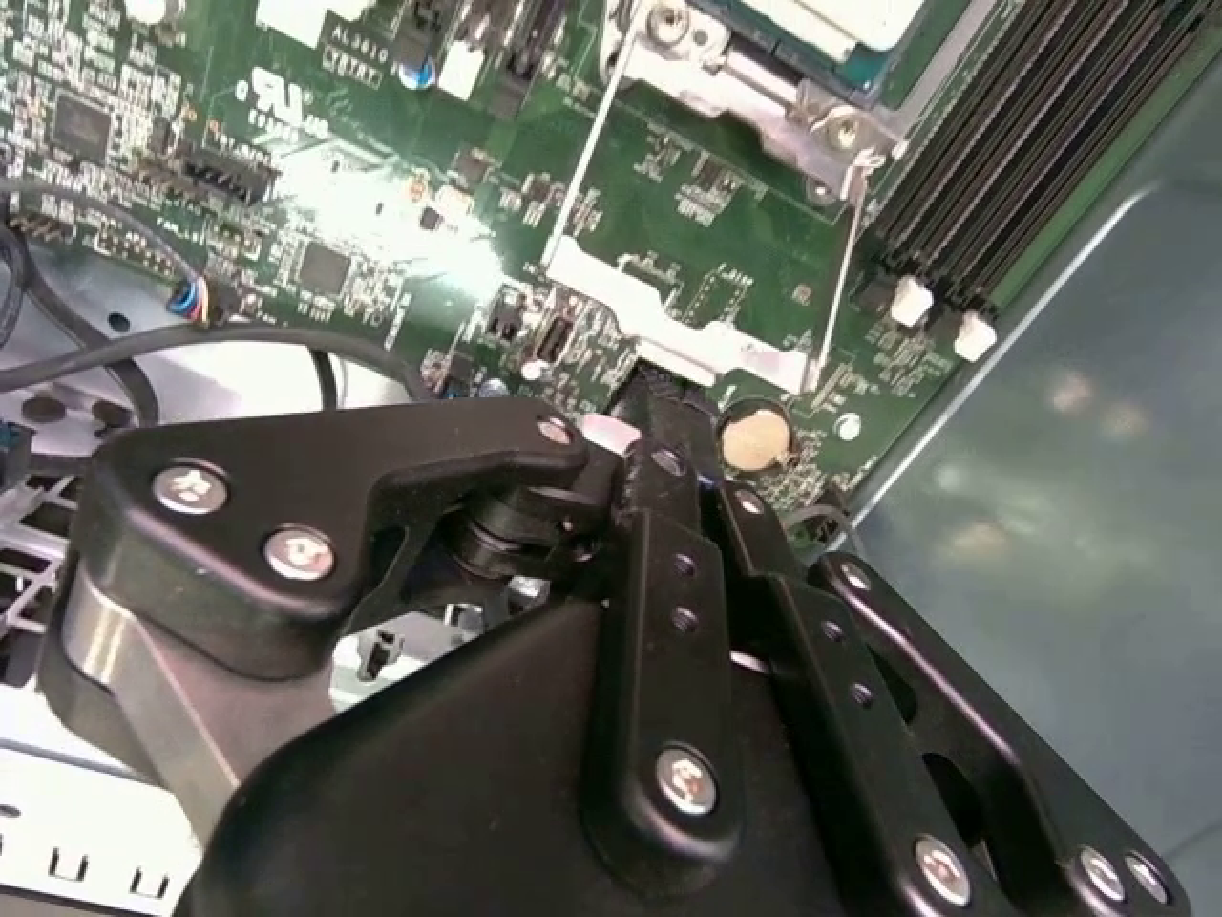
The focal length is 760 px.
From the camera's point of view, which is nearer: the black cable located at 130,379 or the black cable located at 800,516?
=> The black cable located at 130,379.
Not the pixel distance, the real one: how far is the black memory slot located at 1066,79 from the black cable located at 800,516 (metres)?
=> 0.128 m.
